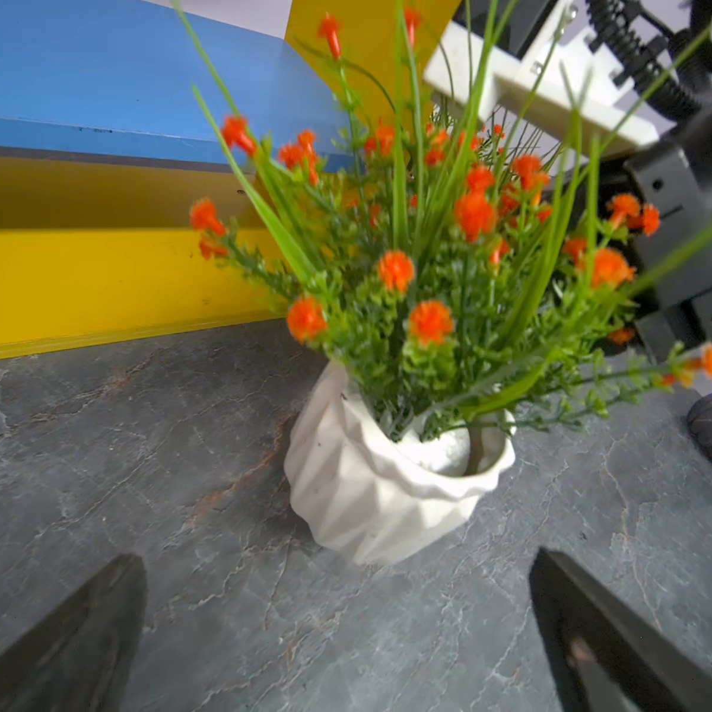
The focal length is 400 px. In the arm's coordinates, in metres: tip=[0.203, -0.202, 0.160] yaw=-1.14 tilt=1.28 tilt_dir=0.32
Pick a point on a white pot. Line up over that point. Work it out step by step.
White pot: pixel (371, 488)
Spot straight below the gripper: (222, 679)
Error right in the image ≈ 0.032 m
Error up in the image ≈ 0.045 m
Image right, in the arm's axes = (cos(yaw), sin(yaw)) = (cos(-1.14), sin(-1.14)) = (0.418, -0.909)
Image up, in the arm's axes = (-sin(yaw), cos(yaw)) = (0.909, 0.418)
Move = error right × image right + error up × image up = 0.032 × (0.418, -0.909) + 0.045 × (0.909, 0.418) = (0.054, -0.010) m
New position = tip + move = (0.203, -0.202) + (0.054, -0.010) = (0.257, -0.212) m
Distance to move = √(0.054² + (-0.010)²) = 0.055 m
Lined up already (within 0.02 m)? 0.055 ≥ 0.02, so no
